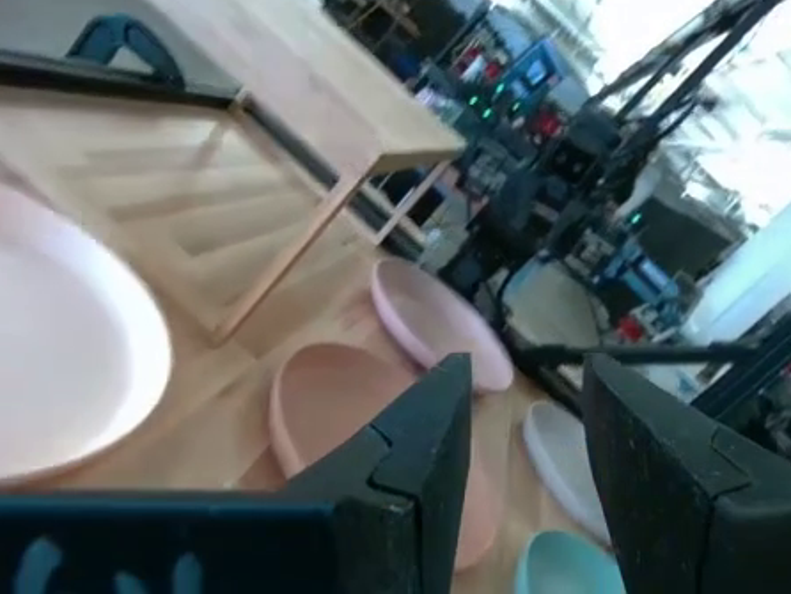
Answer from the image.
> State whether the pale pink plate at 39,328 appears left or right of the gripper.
left
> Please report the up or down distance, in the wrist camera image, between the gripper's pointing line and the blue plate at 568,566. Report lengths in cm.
down: 32.7 centimetres
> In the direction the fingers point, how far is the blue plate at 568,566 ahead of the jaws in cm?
26.6 centimetres
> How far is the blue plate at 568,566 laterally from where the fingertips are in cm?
right: 6.0 centimetres
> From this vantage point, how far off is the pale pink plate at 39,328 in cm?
28.3 centimetres
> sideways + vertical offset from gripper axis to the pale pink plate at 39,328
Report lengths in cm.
left: 23.1 centimetres / down: 6.4 centimetres
